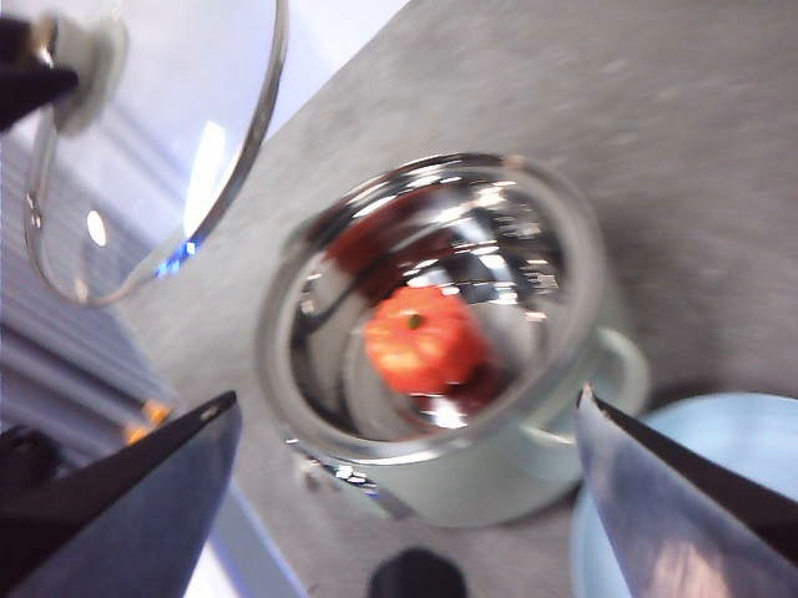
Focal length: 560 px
**What's the planar correction from the current tool axis to the plate near (743, 430) in mm?**
204 to the right; 128 down

**Does the shiny steel pot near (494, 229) lie left or right of the jaws?**
right

**how far in front of the tool tip is the plate near (743, 430), along the approach
Measure in mm. Number only.**
176

**Euclidean distance, fingertips → the lid near (142, 158) in mm? Number only.**
223

**Find the depth of the shiny steel pot. Measure in mm. Number only.**
423

